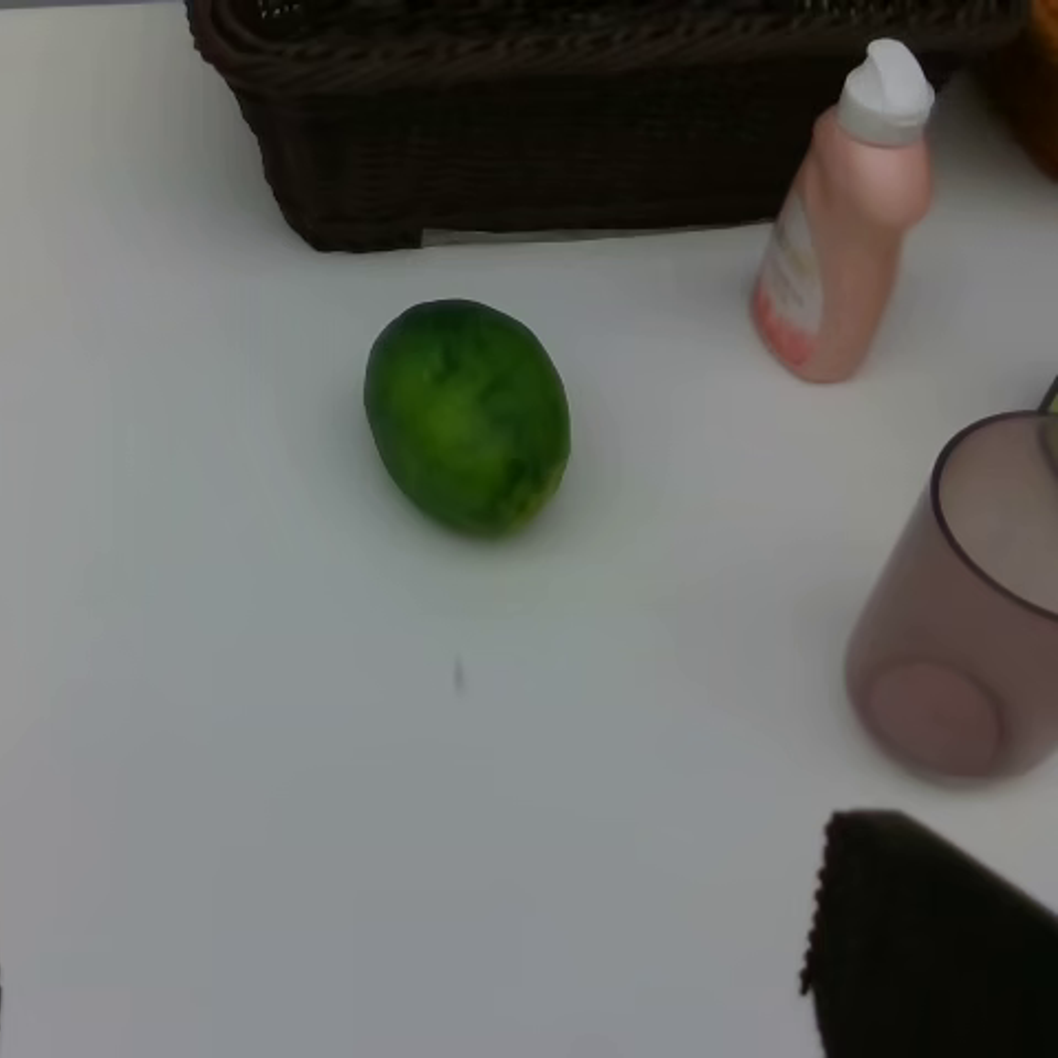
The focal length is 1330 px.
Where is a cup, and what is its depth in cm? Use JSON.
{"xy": [970, 620], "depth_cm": 33.7}
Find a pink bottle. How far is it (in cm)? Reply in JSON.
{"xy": [843, 245], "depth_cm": 44.5}
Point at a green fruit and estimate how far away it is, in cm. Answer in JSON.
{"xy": [468, 417], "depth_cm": 42.0}
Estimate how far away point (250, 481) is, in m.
0.47
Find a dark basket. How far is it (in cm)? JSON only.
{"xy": [530, 133], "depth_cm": 48.4}
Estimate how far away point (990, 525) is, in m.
0.36
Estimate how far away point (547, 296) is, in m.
0.52
